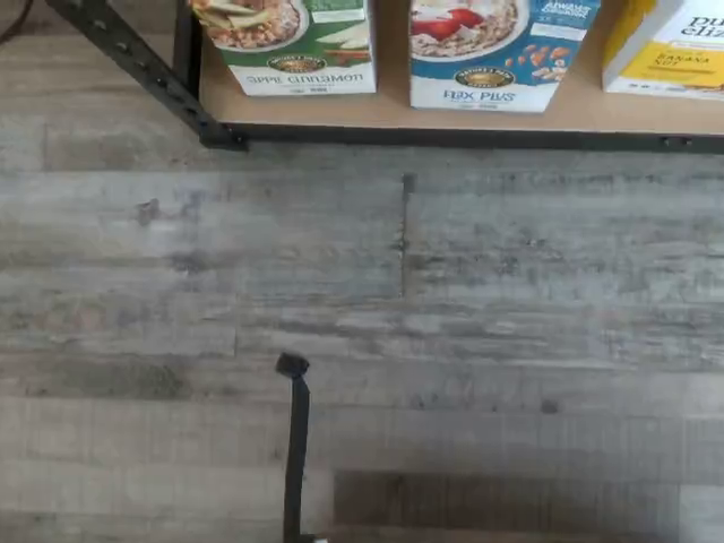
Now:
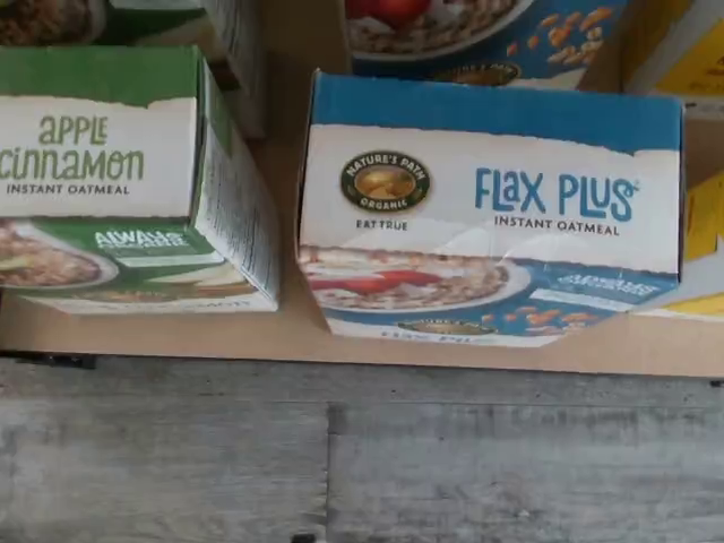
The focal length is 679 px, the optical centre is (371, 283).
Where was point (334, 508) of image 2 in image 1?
[408, 240]
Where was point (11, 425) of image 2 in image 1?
[195, 190]
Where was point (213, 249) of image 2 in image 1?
[362, 5]
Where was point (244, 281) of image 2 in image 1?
[367, 45]
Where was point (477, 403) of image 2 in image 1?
[504, 171]
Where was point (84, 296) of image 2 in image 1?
[272, 63]
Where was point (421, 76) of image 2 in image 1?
out of view
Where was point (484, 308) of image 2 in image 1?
[506, 50]
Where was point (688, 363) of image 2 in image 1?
[642, 124]
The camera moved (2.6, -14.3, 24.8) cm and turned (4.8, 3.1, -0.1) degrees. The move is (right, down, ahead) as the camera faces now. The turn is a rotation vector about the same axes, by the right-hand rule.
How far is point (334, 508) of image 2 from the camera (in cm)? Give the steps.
Match in image 1: (408, 240)
Lens distortion: small
Corrected for the turn = (408, 240) rotated by (-4.8, -3.1, 0.1) degrees = (371, 297)
Parallax in y = 297 - 508 = -211 px
Pixels from centre = 297 - 283 = 14 px
Depth = (focal length * move down - pixels from centre * move ahead) / parallax = (679 * (-14.3) - 14 * 24.8) / (-211) = (-9709.7 - 347.2) / (-211) = -10056.9 / (-211) = 47.7 cm
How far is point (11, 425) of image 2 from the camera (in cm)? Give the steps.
Match in image 1: (195, 190)
Lens distortion: small
Corrected for the turn = (195, 190) rotated by (-4.8, -3.1, 0.1) degrees = (157, 246)
Parallax in y = 246 - 425 = -179 px
Pixels from centre = 246 - 283 = -37 px
Depth = (focal length * move down - pixels from centre * move ahead) / parallax = (679 * (-14.3) - (-37) * 24.8) / (-179) = (-9709.7 - (-917.6)) / (-179) = -8792.1 / (-179) = 49.1 cm
